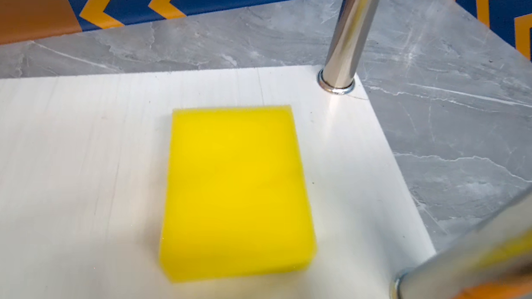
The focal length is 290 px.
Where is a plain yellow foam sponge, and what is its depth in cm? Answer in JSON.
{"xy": [239, 222], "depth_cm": 13.4}
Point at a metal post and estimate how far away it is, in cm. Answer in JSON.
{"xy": [337, 78], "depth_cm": 22.3}
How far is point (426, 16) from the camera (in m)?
0.43
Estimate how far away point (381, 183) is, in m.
0.19
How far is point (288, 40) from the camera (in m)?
0.37
